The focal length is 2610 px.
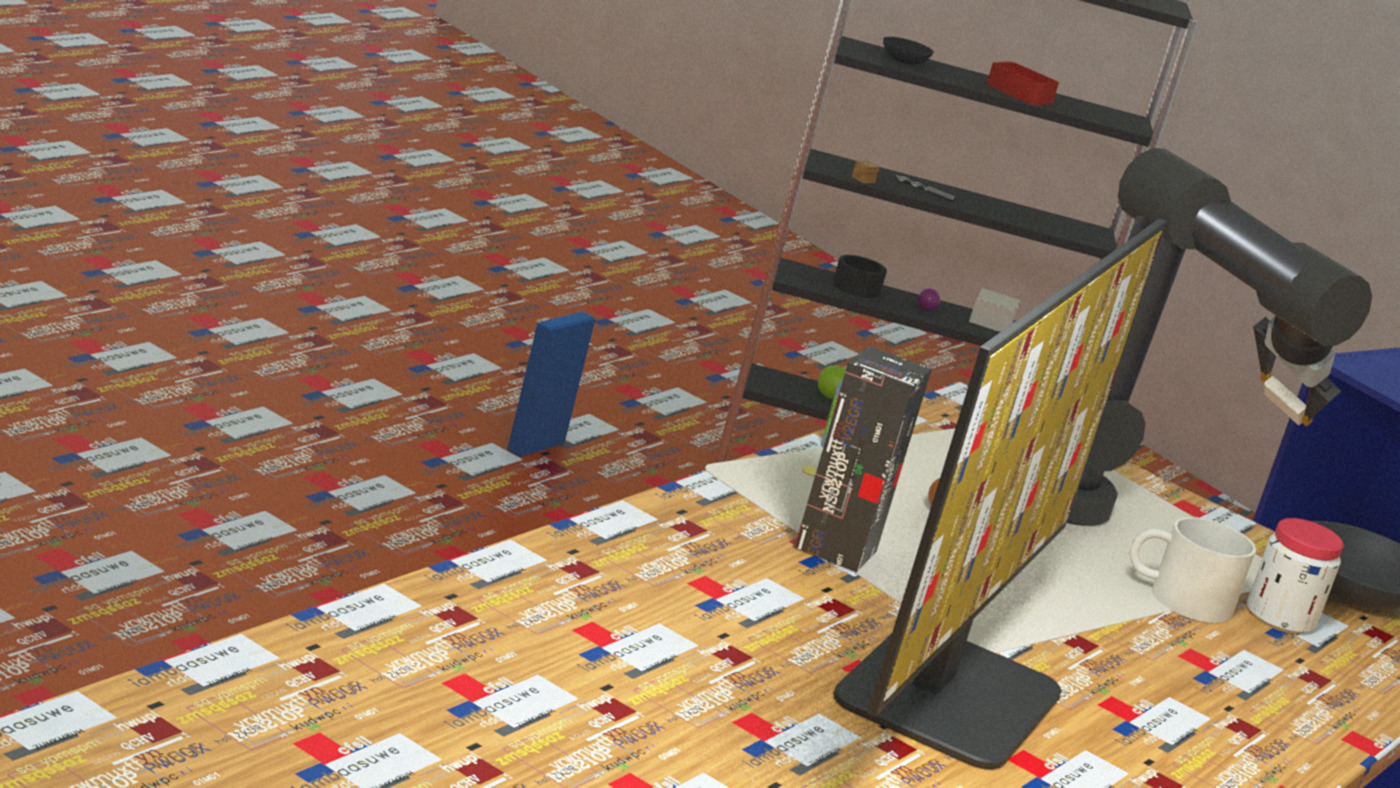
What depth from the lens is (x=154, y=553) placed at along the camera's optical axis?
4273 mm

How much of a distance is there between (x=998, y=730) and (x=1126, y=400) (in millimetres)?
617

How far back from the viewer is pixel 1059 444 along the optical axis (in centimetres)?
245.7

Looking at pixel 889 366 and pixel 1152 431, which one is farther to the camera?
pixel 1152 431

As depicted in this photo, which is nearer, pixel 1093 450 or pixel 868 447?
pixel 868 447

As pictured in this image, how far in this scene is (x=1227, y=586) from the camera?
8.991 feet

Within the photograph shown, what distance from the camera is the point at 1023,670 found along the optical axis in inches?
99.07

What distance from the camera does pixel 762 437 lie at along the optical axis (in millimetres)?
5378

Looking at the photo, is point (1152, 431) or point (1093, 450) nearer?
point (1093, 450)

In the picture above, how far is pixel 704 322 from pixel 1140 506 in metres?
2.970

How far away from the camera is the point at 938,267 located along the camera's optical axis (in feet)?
20.779

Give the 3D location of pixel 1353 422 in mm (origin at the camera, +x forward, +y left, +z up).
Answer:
(3931, -984, -43)

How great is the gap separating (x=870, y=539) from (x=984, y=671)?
0.729 ft

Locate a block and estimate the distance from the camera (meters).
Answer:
(1285, 399), 3.050 meters

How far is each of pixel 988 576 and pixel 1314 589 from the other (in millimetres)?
540

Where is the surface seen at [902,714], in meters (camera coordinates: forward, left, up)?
(2.370, -0.184, -0.291)

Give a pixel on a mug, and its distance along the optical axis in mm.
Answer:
(1198, 568), 2733 mm

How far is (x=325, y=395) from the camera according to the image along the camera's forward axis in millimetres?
5029

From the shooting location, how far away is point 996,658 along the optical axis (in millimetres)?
2526
